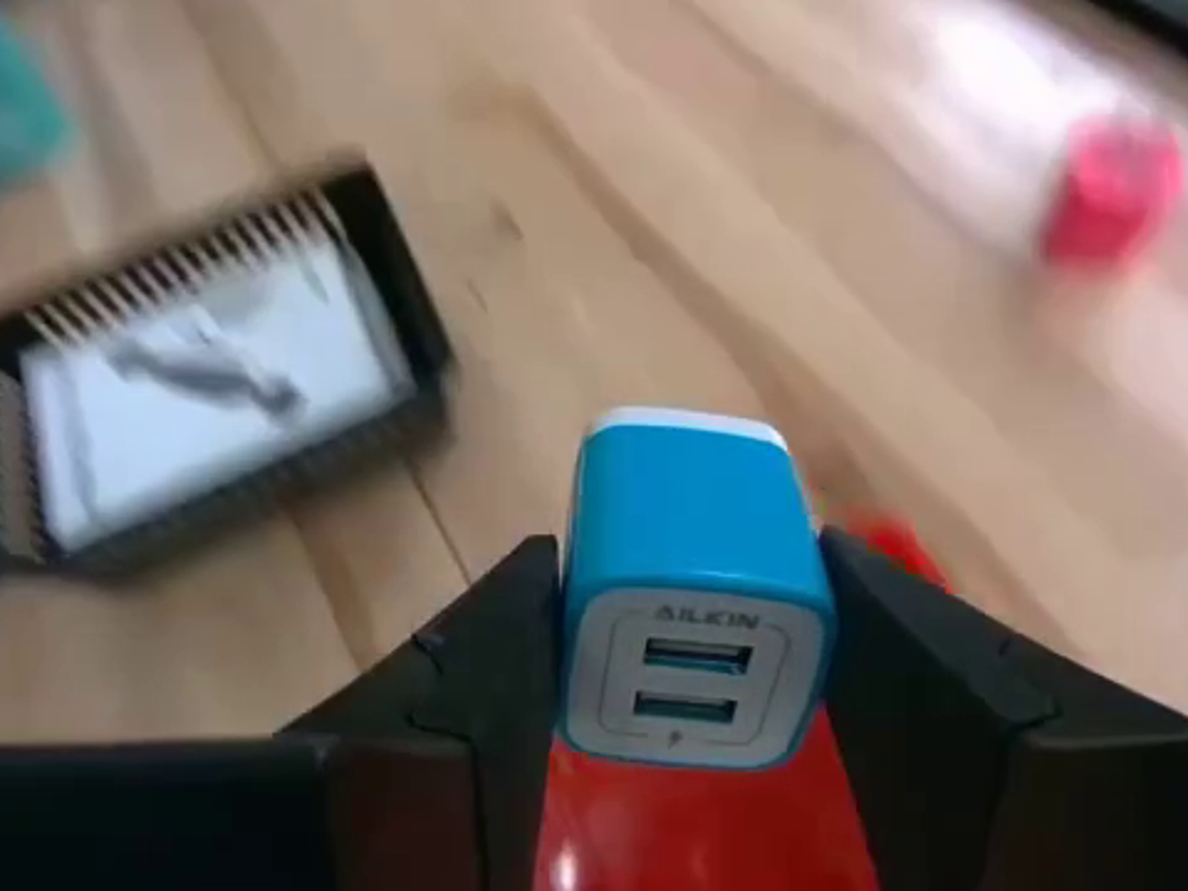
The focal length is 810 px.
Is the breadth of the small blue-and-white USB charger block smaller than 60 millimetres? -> Yes.
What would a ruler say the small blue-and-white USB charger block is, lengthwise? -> Best guess, 46 millimetres.
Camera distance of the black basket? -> It's about 300 millimetres away.
